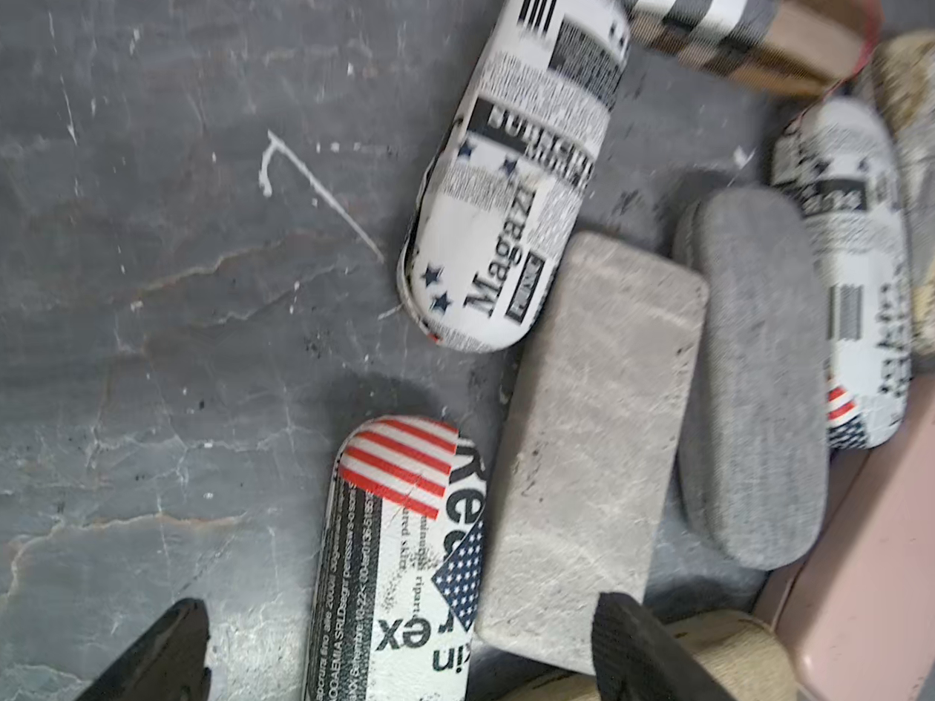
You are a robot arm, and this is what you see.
With the camera unmoved, the horizontal direction the pink case seen at (858,607) must move in to be centred is left.
The pink case seen at (858,607), as compared with the flag-print newspaper case seen at (398,577), is found further to the right in the image.
